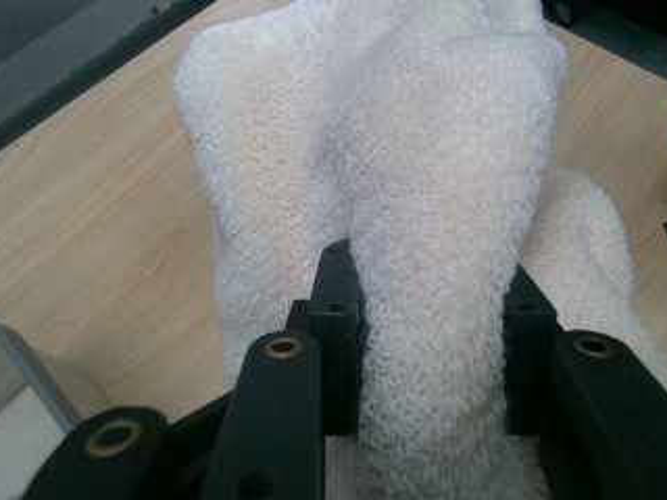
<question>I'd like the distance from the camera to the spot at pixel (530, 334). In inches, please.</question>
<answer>Approximately 3.0 inches.</answer>
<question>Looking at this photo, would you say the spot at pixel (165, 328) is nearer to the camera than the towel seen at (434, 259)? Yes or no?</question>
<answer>No</answer>
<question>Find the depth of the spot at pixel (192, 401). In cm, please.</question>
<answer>Estimated at 30.9 centimeters.</answer>
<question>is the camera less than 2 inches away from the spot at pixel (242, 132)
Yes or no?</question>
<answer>No</answer>
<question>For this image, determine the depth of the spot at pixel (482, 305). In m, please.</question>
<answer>Approximately 0.079 meters.</answer>
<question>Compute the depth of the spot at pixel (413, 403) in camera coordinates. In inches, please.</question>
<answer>Roughly 3.0 inches.</answer>
